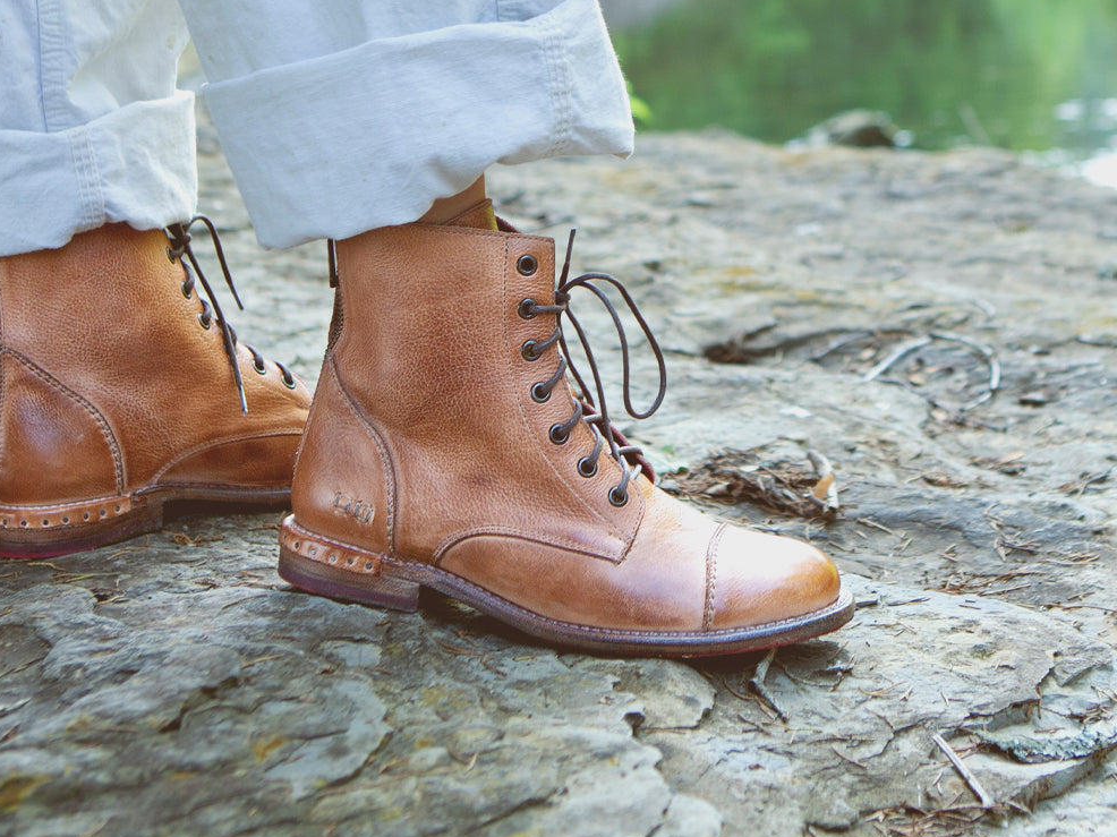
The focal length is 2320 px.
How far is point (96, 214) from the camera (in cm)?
122.1
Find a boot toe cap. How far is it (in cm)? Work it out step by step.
Location: (768, 580)
Edges: (714, 580), (838, 579)
Size in pixels = sqrt((838 - 714)**2 + (580 - 579)**2) = 124 px
Physical size ~ 6.1 cm
Distance = focal length * physical size / size in pixels = 2320 * 6.1 / 124 = 114.1 cm
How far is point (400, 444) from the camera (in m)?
1.16
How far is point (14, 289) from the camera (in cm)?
124.2
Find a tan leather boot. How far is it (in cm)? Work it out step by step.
Location: (513, 468)
Edges: (330, 331), (768, 646)
Size in pixels = sqrt((768 - 330)**2 + (646 - 331)**2) = 540 px
Physical size ~ 26.9 cm
Distance = focal length * physical size / size in pixels = 2320 * 26.9 / 540 = 115.6 cm
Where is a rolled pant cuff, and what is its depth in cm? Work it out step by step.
Location: (418, 121)
Edges: (233, 168), (615, 68)
Size in pixels = sqrt((615 - 233)**2 + (168 - 68)**2) = 395 px
Physical size ~ 18.7 cm
Distance = focal length * physical size / size in pixels = 2320 * 18.7 / 395 = 109.8 cm
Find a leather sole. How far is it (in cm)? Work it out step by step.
Location: (409, 582)
Edges: (276, 563), (836, 629)
Size in pixels = sqrt((836 - 276)**2 + (629 - 563)**2) = 564 px
Physical size ~ 28.2 cm
Distance = focal length * physical size / size in pixels = 2320 * 28.2 / 564 = 116.0 cm
